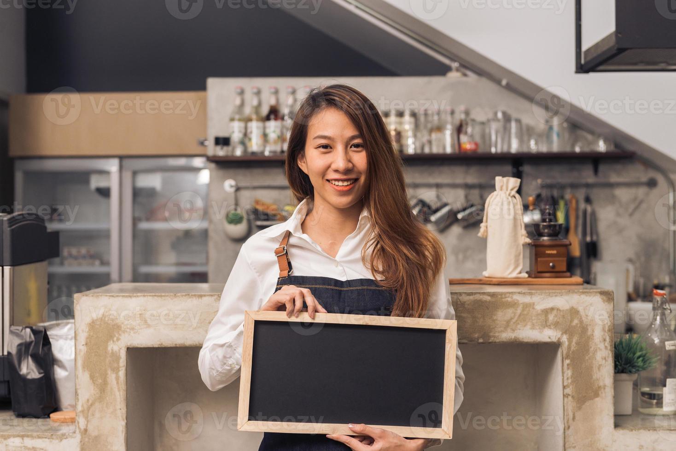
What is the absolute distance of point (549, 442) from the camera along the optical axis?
1.74m

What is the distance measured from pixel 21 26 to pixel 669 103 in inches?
181

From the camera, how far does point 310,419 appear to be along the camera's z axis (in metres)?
1.25

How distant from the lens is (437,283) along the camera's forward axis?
1333 mm

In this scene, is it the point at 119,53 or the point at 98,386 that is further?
the point at 119,53

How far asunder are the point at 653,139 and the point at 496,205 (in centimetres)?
196

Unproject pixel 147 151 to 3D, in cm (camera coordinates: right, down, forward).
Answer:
(-127, -49, 396)

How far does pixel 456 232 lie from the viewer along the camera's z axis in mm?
3885

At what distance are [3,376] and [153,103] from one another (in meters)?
2.54

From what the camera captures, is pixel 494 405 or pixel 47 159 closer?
pixel 494 405

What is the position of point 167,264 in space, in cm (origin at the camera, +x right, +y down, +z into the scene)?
(-120, 28, 420)

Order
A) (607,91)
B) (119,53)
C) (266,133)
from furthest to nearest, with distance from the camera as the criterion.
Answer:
1. (119,53)
2. (266,133)
3. (607,91)

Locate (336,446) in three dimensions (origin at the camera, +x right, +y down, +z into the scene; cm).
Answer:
(0, 46, 125)

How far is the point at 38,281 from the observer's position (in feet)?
6.53

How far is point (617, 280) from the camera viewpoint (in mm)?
3635

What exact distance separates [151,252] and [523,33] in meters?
2.80

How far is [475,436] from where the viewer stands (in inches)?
74.7

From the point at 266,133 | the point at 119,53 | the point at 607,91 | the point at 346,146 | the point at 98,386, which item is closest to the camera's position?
the point at 346,146

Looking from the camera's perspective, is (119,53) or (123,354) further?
(119,53)

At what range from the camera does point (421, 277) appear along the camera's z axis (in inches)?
50.9

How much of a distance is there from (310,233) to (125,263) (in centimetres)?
301

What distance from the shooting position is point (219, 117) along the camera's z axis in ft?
12.8

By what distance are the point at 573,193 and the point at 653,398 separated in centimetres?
236
